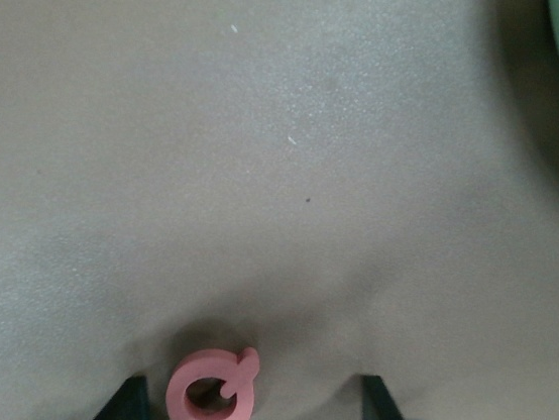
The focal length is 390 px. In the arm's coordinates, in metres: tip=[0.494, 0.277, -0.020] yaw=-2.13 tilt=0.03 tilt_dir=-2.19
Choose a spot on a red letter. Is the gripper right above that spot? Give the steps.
Red letter: at (212, 393)
Going straight down, the gripper lands at: (255, 386)
Gap right in the picture: about -0.016 m
Gap up in the picture: about 0.005 m
Picture right, in the arm's axes = (cos(yaw), sin(yaw)) = (cos(-2.13), sin(-2.13)) = (-0.531, -0.848)
Picture up, in the arm's axes = (-sin(yaw), cos(yaw)) = (0.848, -0.531)
Move = gap right * picture right + gap up * picture up = -0.016 * (-0.531, -0.848) + 0.005 * (0.848, -0.531) = (0.013, 0.011) m
Goal = tip + move = (0.494, 0.277) + (0.013, 0.011) = (0.507, 0.288) m
Distance to move = sqrt(0.013^2 + 0.011^2) = 0.017 m
Lined up (within 0.02 m)? 0.017 < 0.02, so yes
